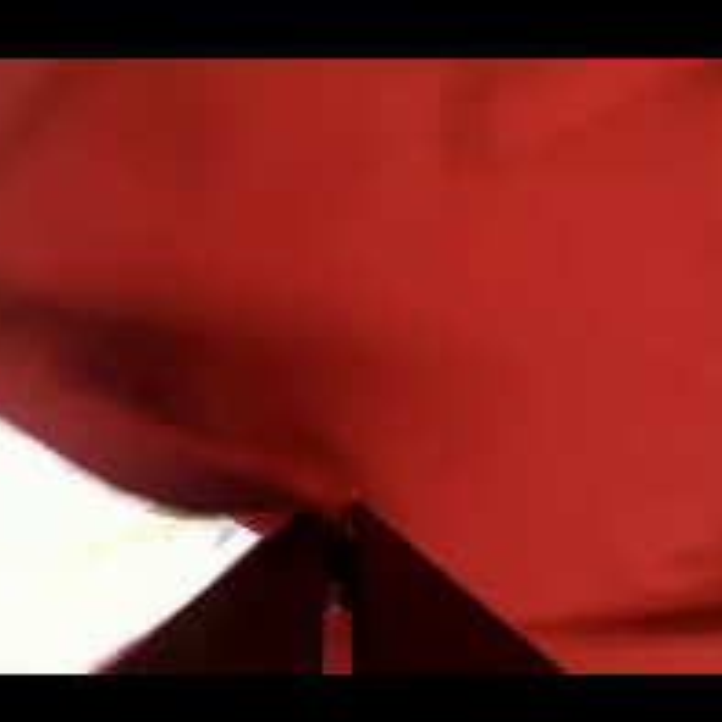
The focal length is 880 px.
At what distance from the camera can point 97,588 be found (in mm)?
236

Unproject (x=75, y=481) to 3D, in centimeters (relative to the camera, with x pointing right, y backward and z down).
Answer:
(-7.3, -22.3, 3.1)

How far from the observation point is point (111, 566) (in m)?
0.236

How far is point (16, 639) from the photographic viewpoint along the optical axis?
226 millimetres

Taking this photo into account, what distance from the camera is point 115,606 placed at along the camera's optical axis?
24.1 centimetres

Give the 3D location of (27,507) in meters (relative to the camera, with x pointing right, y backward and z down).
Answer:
(-0.084, -0.217, 0.037)

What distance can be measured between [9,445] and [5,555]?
0.100 ft

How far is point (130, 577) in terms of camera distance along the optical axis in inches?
9.48

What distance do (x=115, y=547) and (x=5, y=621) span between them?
3.3 centimetres

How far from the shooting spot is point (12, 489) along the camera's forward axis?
0.700 feet

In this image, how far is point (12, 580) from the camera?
0.726ft

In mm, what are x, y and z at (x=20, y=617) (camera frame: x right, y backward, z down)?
(-89, -225, 67)

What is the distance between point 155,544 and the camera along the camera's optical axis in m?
0.242

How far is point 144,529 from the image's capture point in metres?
0.238
